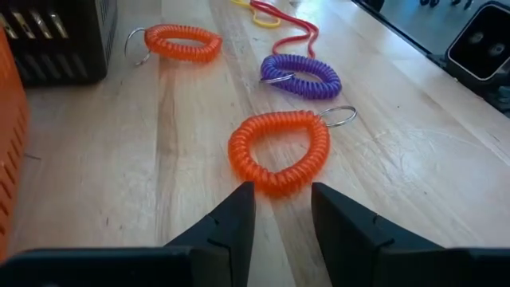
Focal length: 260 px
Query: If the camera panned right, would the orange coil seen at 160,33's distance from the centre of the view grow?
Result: yes
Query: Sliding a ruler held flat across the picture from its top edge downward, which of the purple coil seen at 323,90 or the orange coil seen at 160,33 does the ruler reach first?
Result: the orange coil
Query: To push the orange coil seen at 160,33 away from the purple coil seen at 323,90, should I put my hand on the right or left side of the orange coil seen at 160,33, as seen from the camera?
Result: right
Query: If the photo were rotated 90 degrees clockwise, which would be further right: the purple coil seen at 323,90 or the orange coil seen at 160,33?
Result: the orange coil
